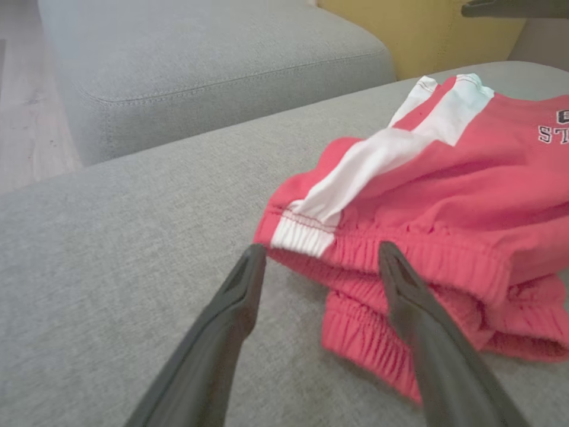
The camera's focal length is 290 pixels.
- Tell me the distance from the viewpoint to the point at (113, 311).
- 13.0 cm.
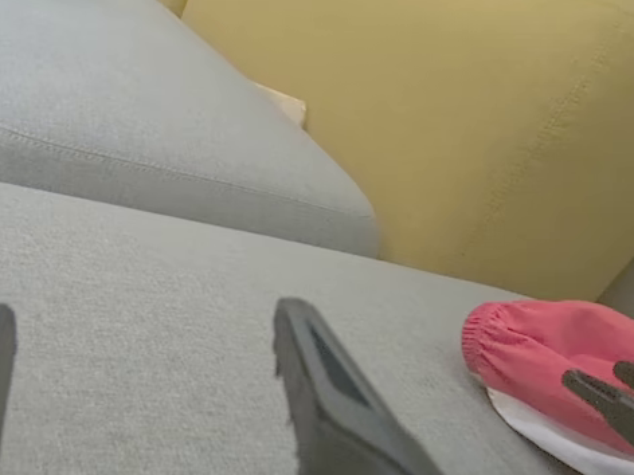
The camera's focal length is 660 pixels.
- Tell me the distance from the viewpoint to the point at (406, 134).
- 95.6 cm.
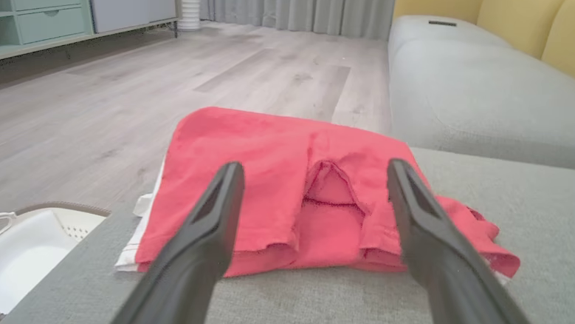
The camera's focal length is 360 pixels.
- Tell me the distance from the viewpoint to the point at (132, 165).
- 117.2 cm.
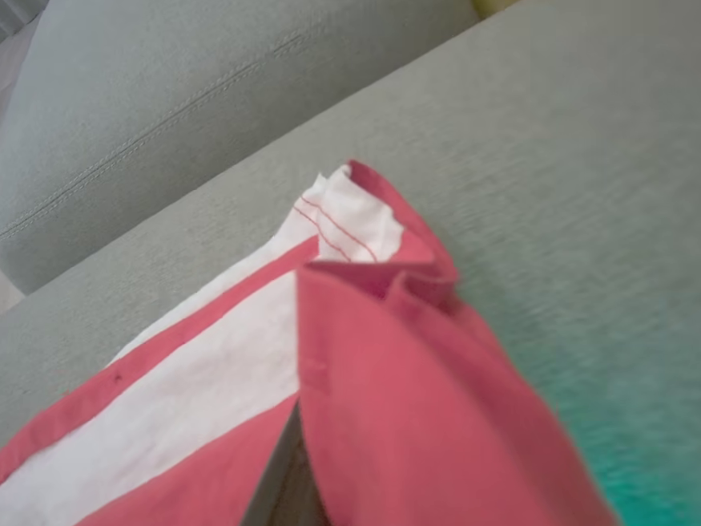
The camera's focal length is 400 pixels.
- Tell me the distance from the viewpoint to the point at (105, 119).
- 37.3 cm.
